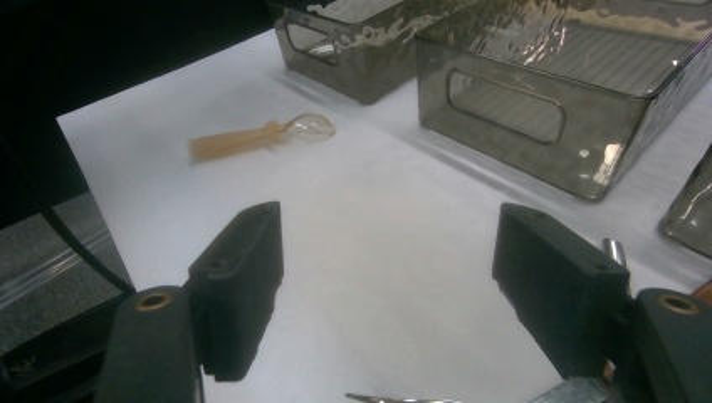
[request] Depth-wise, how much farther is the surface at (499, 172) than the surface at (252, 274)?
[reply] 18.6 cm
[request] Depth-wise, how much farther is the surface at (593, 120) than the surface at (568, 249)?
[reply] 12.1 cm
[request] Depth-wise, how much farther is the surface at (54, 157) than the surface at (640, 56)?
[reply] 79.1 cm
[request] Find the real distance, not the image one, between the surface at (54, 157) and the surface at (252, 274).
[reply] 140.6 cm
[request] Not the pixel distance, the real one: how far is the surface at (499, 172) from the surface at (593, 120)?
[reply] 7.4 cm
